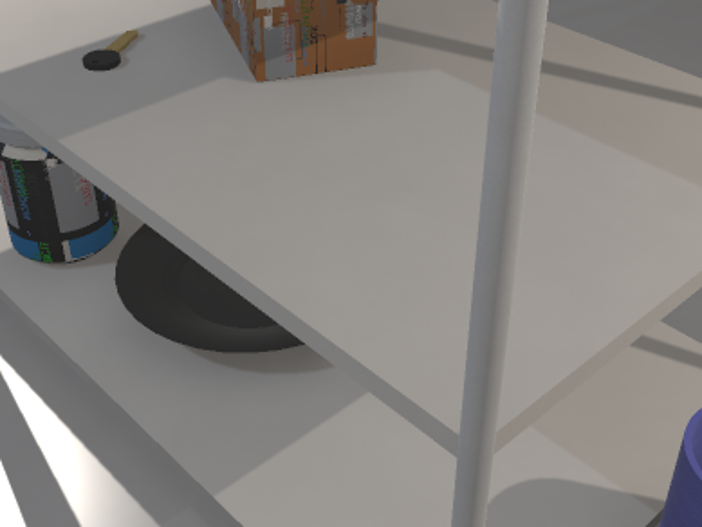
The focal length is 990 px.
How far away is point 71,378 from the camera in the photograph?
0.562 meters

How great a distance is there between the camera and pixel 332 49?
19.44 inches

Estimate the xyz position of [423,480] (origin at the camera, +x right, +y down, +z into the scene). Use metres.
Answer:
(0.035, 0.106, 0.491)

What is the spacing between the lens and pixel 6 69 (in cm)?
50.3

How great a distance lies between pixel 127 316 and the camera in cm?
58.9

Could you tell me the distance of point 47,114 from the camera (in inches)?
18.31

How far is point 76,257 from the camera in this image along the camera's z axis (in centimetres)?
62.2

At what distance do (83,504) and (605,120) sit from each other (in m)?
0.312

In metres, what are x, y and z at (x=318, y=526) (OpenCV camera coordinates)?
(-0.015, 0.122, 0.470)

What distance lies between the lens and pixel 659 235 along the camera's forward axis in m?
0.388

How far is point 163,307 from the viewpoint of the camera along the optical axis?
578 mm

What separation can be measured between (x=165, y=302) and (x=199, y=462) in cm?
11.8

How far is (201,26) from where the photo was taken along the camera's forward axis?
0.547 metres

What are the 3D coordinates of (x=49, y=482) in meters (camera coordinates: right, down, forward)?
(-0.151, 0.109, 0.503)
